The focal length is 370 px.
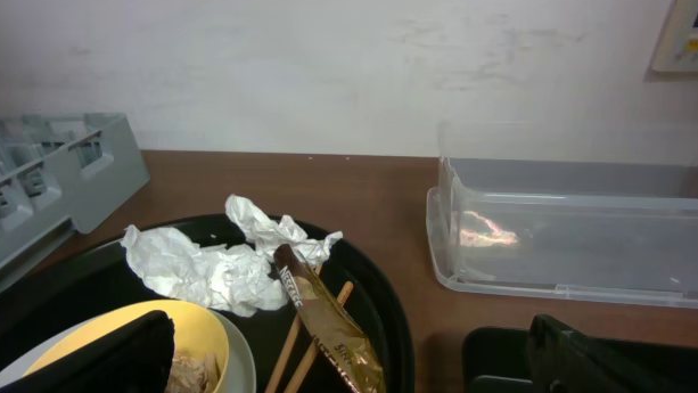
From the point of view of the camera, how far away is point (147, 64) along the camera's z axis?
601 millimetres

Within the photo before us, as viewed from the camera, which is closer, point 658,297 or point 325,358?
point 325,358

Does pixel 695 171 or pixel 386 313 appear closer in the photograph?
pixel 386 313

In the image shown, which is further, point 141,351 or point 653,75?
point 653,75

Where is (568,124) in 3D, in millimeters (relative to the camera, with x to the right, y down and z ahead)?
(335, -109, 560)

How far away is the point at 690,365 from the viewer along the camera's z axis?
234 mm

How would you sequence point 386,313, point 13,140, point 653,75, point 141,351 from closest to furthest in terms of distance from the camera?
point 141,351
point 386,313
point 653,75
point 13,140

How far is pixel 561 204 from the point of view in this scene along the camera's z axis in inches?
11.06

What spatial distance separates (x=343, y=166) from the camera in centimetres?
59.2

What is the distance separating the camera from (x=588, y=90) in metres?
0.53

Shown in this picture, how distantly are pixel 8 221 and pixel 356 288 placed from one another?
33.8 cm

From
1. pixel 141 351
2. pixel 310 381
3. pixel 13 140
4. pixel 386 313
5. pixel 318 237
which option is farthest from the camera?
pixel 13 140

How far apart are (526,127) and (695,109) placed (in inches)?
8.89

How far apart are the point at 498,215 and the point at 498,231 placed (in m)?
0.02

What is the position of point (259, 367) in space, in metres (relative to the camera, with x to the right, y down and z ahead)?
(-0.067, 0.128, 0.275)

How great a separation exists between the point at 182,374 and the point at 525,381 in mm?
235

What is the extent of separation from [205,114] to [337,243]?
15.80 inches

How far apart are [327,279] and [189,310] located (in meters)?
0.13

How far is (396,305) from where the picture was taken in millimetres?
301

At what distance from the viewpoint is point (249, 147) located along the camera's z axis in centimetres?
65.3

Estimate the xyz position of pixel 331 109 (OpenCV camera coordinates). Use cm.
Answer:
(-2.8, -14.0, 60.0)

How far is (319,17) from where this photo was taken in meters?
0.53

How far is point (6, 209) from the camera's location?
1.145 ft
